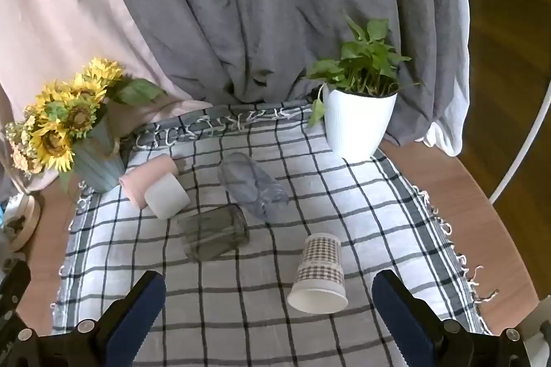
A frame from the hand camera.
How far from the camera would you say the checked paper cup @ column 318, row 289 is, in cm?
In this image, the depth of the checked paper cup @ column 318, row 289 is roughly 26.8 cm.
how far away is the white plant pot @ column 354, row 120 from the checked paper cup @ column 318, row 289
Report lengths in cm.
The real-world distance between the checked paper cup @ column 318, row 289 and the white plant pot @ column 354, row 120 is approximately 29.1 cm.
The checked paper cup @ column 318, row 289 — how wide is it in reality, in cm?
The width of the checked paper cup @ column 318, row 289 is 5.9 cm.
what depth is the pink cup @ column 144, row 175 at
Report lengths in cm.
The camera's distance to the pink cup @ column 144, row 175 comes out to 42.2 cm.
